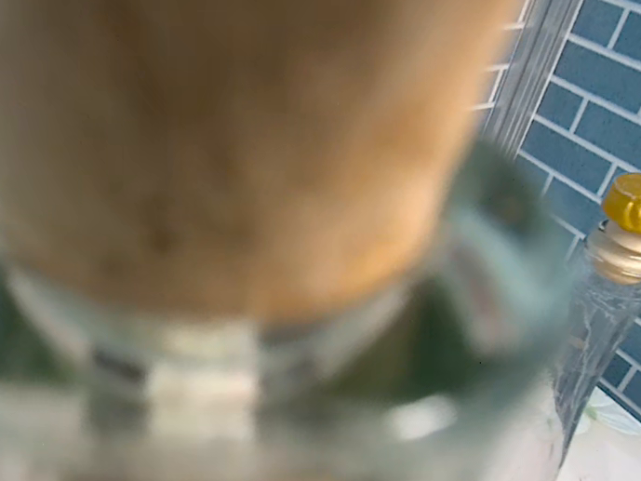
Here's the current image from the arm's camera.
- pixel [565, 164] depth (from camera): 0.790 metres
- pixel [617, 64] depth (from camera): 0.735 metres
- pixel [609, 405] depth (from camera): 0.707 metres
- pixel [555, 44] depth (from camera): 0.777 metres
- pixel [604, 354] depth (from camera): 0.271 metres
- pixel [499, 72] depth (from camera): 0.796 metres
